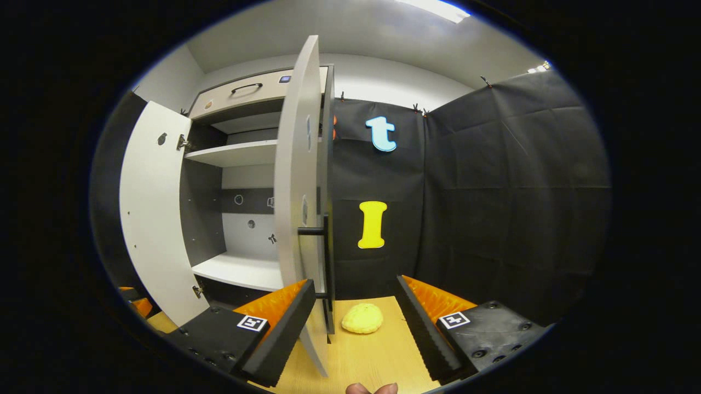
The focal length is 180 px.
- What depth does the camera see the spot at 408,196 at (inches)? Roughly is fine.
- 42 inches.
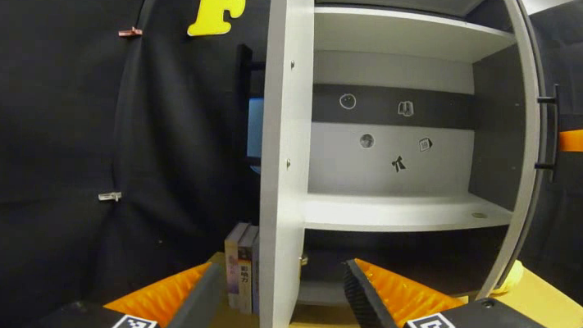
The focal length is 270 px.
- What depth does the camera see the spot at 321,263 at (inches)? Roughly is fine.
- 25 inches.
